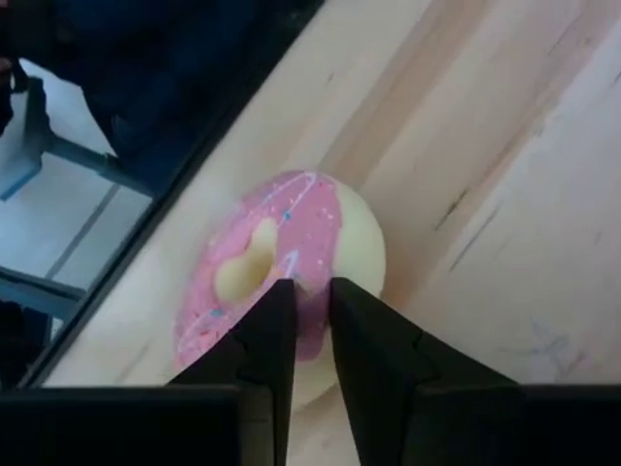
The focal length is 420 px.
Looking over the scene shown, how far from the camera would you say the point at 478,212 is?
0.486 ft

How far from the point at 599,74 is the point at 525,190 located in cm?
4.6

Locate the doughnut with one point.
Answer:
(281,275)

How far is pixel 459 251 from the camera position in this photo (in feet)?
0.480

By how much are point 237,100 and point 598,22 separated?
6.52 inches

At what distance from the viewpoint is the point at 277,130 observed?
0.217m

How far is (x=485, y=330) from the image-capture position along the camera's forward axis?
133 millimetres

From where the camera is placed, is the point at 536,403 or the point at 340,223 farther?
the point at 340,223

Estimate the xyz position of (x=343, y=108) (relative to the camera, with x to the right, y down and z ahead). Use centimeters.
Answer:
(1.5, -5.9, 19.9)

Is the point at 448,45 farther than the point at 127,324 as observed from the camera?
No

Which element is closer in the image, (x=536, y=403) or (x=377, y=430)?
(x=536, y=403)

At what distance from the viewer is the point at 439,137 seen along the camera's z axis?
0.167 metres

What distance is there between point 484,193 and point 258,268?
82 millimetres

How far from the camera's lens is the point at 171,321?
0.670 ft

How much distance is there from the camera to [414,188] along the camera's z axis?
0.164m

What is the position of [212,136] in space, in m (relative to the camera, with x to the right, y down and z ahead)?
(-0.055, -0.054, 0.233)

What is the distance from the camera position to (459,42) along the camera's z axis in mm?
179

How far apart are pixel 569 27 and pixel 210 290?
0.518 feet
